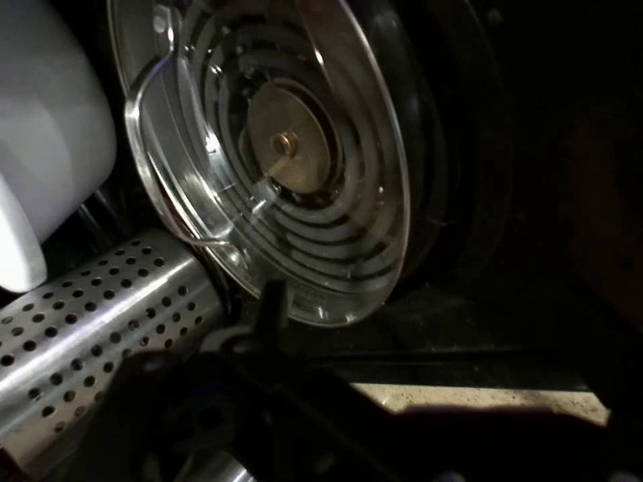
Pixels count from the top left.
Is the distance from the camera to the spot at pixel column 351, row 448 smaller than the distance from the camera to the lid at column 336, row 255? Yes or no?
yes
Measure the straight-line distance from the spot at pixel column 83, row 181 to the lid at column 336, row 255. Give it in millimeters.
They're about 232 millimeters apart.
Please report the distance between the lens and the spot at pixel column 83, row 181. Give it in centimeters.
I'd say 39.7 centimeters.
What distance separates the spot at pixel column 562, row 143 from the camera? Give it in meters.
Roughly 0.189 meters from the viewpoint.
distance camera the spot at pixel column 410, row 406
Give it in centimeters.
I'd say 35.4 centimeters.
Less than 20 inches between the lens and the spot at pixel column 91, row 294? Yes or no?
yes
